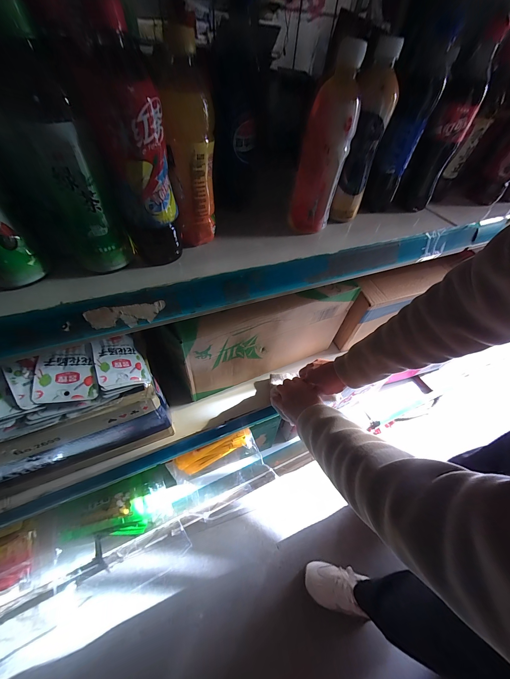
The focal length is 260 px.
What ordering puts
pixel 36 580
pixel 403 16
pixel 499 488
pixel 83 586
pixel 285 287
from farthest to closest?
pixel 83 586 → pixel 36 580 → pixel 403 16 → pixel 285 287 → pixel 499 488

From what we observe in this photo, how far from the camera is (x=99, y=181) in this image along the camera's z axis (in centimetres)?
25.6

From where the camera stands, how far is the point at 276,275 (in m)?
0.337

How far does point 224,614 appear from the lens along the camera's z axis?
0.739m

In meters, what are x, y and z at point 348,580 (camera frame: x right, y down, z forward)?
(0.275, 0.709, 0.755)

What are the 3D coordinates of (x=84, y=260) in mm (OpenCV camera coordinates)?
(-199, -92, 300)

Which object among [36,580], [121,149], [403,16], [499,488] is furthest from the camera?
[36,580]

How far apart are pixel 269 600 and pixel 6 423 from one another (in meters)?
0.903

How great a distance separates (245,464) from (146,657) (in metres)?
0.529

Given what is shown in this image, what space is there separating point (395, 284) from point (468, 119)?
30.0cm

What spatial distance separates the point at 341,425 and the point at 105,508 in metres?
0.686

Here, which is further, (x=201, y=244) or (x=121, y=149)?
(x=201, y=244)

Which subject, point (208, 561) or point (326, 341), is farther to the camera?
point (208, 561)

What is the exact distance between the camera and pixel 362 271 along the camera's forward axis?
15.87 inches

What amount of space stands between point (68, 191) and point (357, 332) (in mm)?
600

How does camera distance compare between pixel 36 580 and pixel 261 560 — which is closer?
pixel 36 580

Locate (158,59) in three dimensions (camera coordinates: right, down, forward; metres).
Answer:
(-0.094, -0.274, 0.252)

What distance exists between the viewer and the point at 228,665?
0.673 meters

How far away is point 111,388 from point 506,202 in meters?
0.939

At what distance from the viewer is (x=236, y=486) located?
0.781 meters

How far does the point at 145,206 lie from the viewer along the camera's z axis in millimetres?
283

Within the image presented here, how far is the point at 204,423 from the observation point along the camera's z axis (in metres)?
0.546

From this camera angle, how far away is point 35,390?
0.975 feet
